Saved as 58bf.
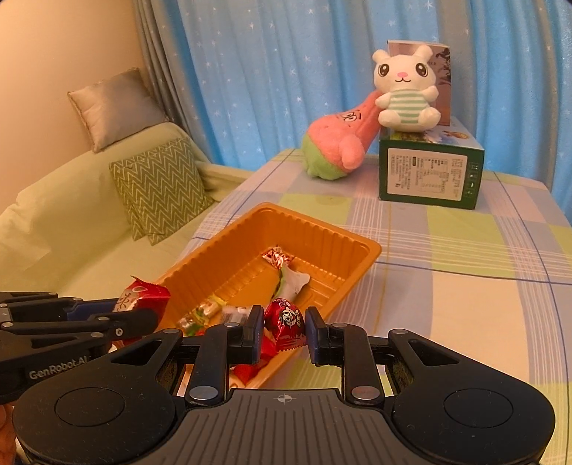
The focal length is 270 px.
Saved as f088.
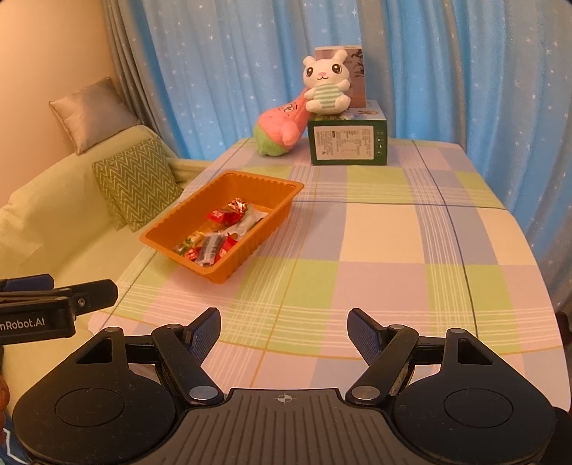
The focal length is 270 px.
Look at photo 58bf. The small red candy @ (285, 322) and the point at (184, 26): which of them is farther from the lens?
The point at (184, 26)
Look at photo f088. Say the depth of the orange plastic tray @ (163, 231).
20.2 inches
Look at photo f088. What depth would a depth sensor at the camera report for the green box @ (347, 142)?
26.6 inches
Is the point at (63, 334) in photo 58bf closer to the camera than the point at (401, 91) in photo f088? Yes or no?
Yes
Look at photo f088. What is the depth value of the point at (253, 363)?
13.0 inches
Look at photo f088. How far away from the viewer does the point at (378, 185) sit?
24.2 inches
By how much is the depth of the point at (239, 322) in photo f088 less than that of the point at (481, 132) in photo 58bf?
9.3 inches
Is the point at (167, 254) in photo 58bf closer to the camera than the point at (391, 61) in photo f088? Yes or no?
No
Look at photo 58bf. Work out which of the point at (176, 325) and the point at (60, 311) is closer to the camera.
The point at (60, 311)
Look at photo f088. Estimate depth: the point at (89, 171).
44.2 inches
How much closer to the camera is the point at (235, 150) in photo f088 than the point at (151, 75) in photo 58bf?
13.4 inches
